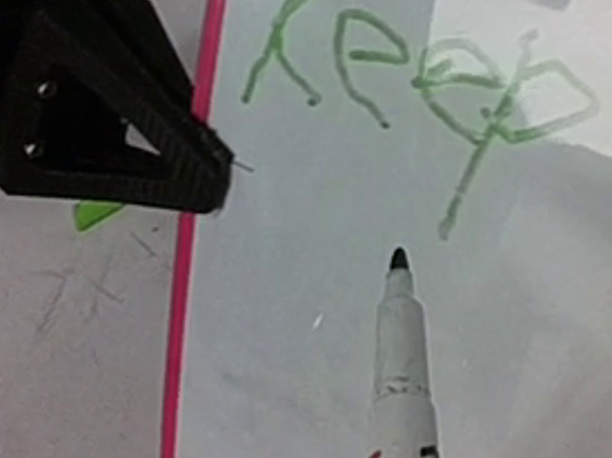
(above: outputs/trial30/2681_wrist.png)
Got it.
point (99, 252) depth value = 43 cm
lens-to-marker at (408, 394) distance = 11 cm
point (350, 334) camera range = 22 cm
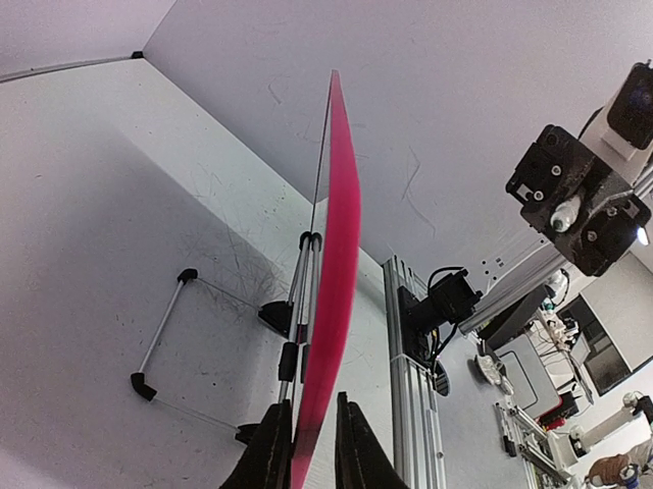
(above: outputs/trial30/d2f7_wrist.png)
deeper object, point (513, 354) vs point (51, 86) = Point (513, 354)
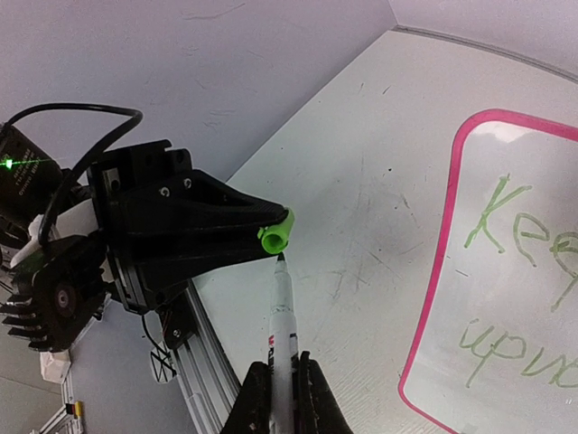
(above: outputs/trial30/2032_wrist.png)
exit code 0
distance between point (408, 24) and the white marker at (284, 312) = 81 cm
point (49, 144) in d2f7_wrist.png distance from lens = 31 cm
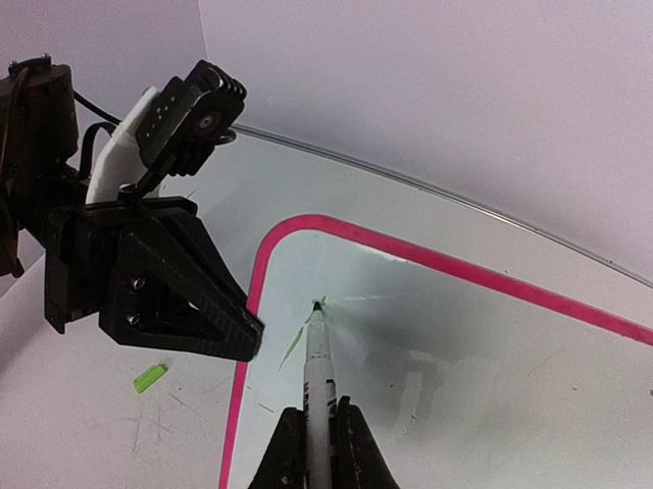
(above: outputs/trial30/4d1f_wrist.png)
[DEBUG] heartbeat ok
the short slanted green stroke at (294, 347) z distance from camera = 15 cm
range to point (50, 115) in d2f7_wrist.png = 33 cm
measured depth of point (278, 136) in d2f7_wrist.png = 69 cm
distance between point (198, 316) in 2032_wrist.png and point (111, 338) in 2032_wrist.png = 31 cm
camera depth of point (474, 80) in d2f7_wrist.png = 59 cm
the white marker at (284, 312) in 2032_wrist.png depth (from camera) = 11 cm
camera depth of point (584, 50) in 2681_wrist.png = 16 cm
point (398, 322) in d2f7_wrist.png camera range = 63 cm
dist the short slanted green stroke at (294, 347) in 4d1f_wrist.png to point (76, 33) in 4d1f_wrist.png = 59 cm
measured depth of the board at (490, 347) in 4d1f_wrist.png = 12 cm
